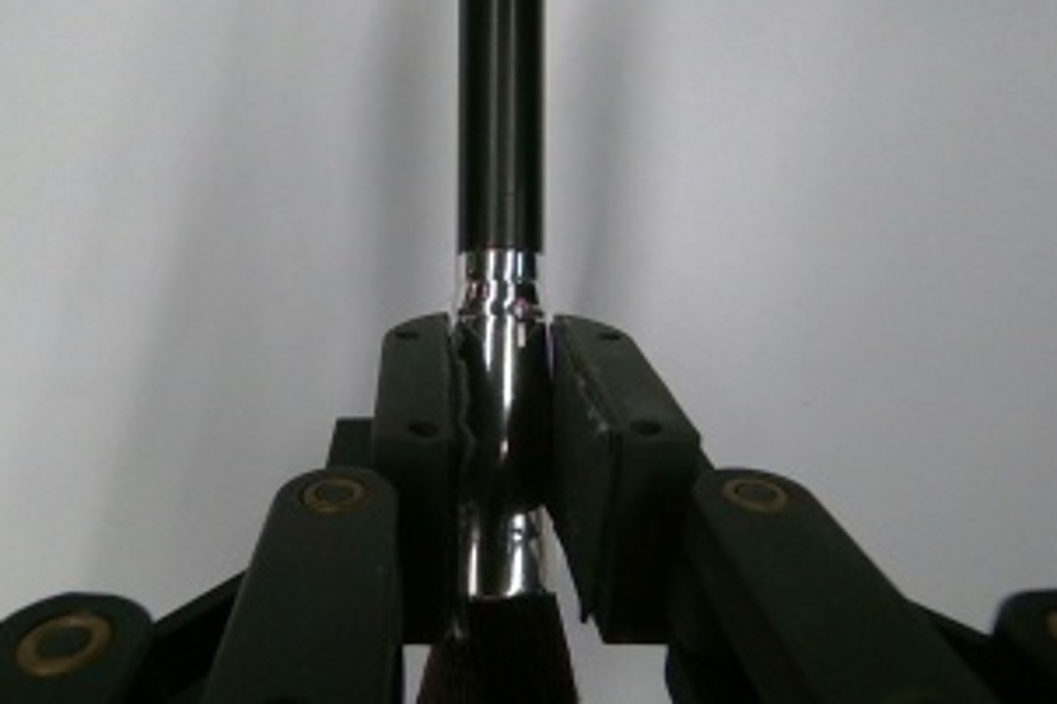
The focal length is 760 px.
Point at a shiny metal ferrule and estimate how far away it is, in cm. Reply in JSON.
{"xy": [498, 334], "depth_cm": 8.9}
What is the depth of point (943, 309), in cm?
14.5
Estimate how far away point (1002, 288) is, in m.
0.145
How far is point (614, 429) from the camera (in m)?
0.073
